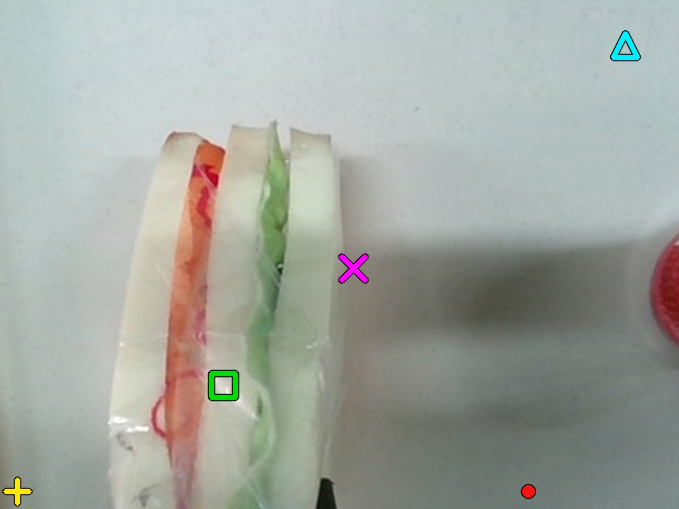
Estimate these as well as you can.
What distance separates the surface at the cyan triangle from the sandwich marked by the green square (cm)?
Roughly 15.8 cm.

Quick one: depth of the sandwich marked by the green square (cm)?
Roughly 13.6 cm.

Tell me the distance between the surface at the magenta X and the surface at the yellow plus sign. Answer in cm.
Roughly 15.0 cm.

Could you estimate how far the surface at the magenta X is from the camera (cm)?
Roughly 21.2 cm.

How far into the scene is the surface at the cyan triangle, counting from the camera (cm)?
Roughly 20.4 cm.

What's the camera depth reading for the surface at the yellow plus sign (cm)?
Roughly 22.3 cm.

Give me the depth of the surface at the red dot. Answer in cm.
Roughly 22.4 cm.

